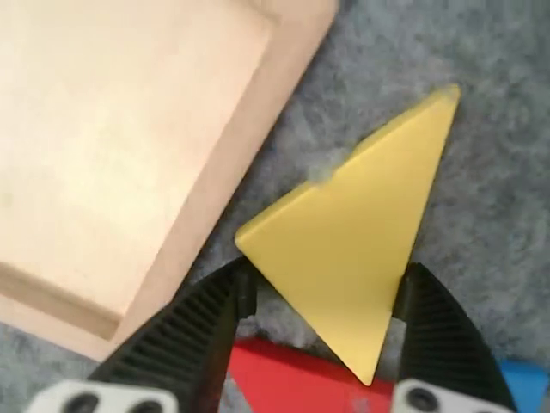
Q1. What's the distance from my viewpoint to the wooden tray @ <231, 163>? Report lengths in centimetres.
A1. Around 10.1 centimetres.

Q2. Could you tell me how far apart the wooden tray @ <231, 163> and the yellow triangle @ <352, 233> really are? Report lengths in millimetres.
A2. Around 38 millimetres.

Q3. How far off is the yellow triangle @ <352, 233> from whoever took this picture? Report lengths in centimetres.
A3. Around 10.6 centimetres.

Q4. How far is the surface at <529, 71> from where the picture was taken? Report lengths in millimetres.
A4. Around 100 millimetres.

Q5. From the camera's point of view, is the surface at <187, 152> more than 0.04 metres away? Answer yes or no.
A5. Yes.

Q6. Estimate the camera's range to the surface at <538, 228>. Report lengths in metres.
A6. Around 0.116 metres.

